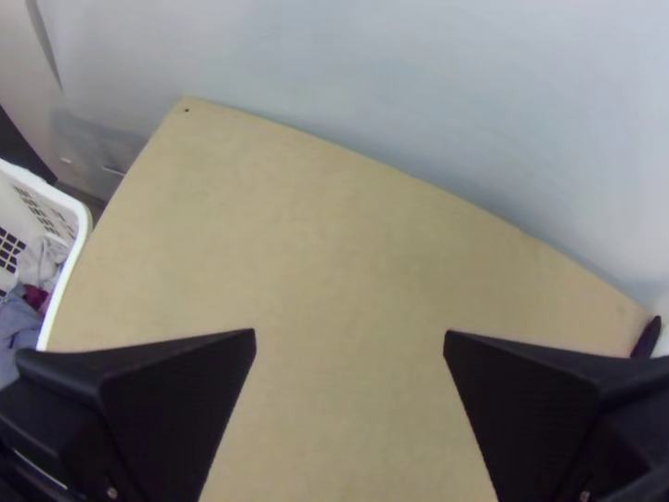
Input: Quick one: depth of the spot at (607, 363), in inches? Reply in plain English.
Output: 1.8 inches or so.
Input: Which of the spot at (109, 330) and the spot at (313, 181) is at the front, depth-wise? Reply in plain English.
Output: the spot at (109, 330)
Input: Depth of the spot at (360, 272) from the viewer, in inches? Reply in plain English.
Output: It's roughly 15.0 inches from the lens.
